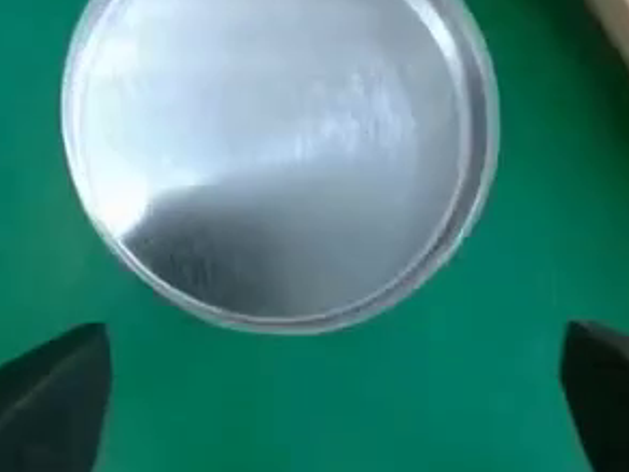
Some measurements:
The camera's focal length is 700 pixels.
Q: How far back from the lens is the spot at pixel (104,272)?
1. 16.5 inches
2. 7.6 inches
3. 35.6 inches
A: 2
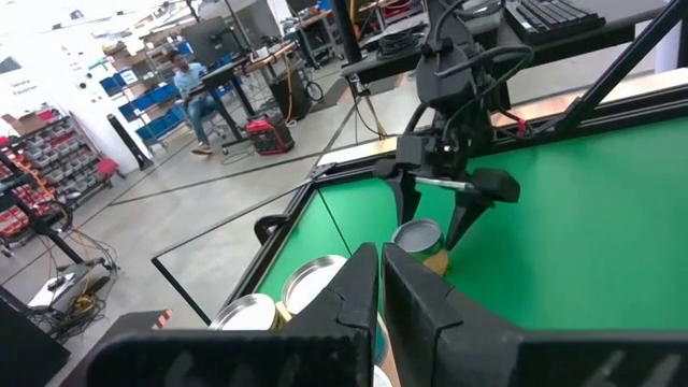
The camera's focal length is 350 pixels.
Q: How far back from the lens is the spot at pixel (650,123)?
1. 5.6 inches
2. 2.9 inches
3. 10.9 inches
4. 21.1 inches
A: 4
